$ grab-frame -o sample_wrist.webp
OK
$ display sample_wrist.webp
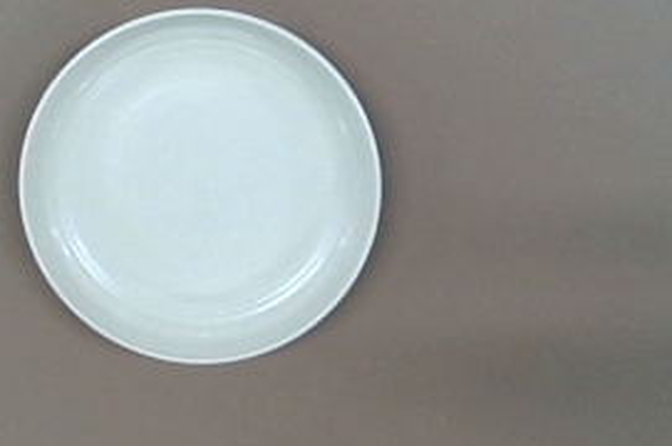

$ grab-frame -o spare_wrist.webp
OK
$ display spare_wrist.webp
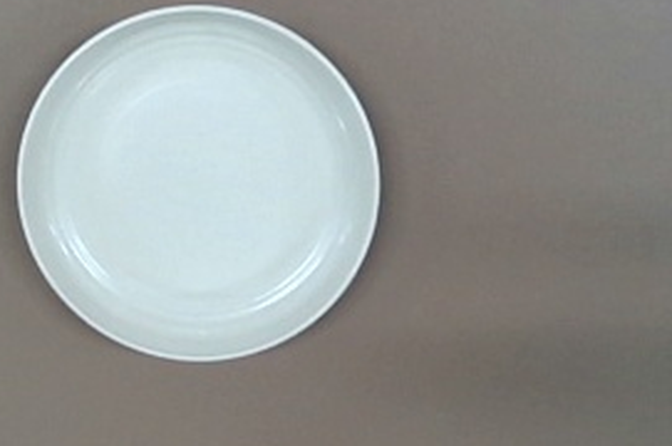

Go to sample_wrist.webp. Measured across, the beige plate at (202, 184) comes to 0.20 m.
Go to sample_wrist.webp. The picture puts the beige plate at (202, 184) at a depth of 0.54 m.
